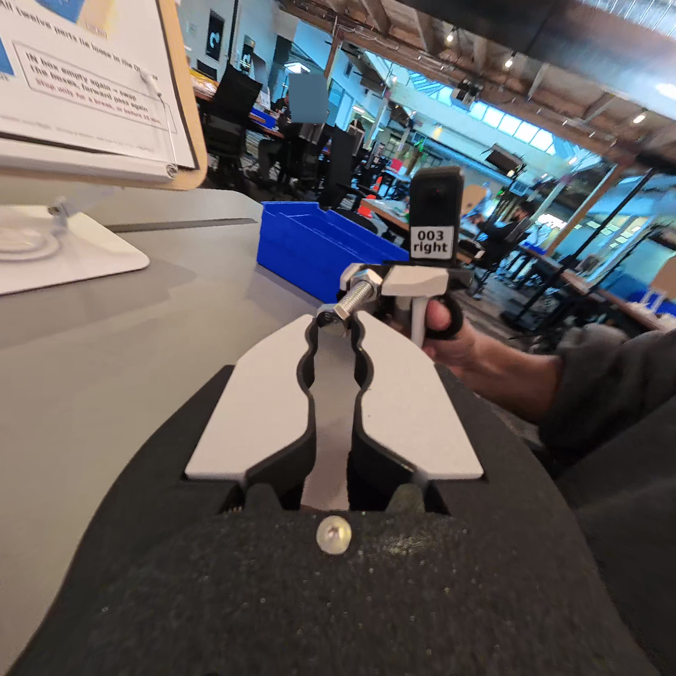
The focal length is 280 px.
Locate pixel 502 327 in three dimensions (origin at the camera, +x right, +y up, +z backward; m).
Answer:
(1.960, 0.119, -3.370)

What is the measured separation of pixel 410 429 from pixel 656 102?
4.849 m

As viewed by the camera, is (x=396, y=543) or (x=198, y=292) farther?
(x=198, y=292)

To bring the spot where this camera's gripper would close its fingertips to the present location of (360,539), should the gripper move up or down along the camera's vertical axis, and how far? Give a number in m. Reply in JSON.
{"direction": "down", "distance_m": 0.044}

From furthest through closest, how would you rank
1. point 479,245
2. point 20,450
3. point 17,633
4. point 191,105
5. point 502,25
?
point 502,25, point 479,245, point 191,105, point 20,450, point 17,633

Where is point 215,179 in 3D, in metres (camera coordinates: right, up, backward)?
(-1.302, 1.689, -3.019)

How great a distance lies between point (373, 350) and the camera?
10.1 centimetres

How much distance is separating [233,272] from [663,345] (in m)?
0.546

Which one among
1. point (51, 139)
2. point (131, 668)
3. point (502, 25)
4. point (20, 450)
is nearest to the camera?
point (131, 668)

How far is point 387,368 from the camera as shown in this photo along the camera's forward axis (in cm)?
9.2

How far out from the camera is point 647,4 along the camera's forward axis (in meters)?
2.222

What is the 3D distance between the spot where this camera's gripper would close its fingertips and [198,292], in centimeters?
30.2

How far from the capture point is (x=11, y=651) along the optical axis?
0.408 feet

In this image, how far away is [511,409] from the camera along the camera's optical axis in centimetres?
35.9

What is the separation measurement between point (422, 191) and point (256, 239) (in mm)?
429

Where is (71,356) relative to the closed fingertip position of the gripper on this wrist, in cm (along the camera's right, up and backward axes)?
(-22.4, -2.6, -9.6)

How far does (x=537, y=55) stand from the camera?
9.967ft

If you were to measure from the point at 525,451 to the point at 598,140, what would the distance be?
24.639ft

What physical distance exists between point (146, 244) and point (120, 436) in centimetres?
31.9

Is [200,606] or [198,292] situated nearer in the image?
[200,606]

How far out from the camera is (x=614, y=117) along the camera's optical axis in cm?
452.5

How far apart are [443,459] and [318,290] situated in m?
0.438

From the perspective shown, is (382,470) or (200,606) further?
(382,470)

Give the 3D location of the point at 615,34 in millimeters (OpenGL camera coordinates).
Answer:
(2572, 2814, -2628)

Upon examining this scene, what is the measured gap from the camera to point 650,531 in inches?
7.66

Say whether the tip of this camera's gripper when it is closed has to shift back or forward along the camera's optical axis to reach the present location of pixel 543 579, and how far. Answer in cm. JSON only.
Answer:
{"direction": "back", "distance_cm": 9.9}

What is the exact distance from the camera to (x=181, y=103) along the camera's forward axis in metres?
0.324
